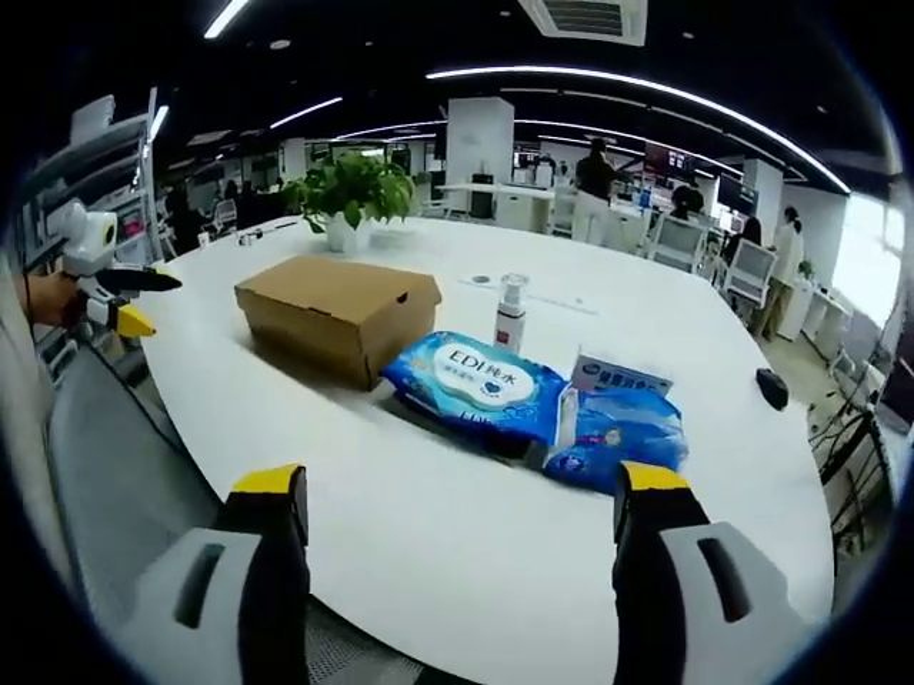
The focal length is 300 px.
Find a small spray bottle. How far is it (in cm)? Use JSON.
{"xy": [511, 313], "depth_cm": 33.1}
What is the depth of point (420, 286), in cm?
37.6
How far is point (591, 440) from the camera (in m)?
0.228
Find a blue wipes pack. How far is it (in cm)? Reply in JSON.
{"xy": [477, 386], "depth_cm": 29.3}
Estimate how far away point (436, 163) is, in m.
5.415
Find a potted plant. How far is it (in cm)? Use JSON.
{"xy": [353, 191], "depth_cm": 69.7}
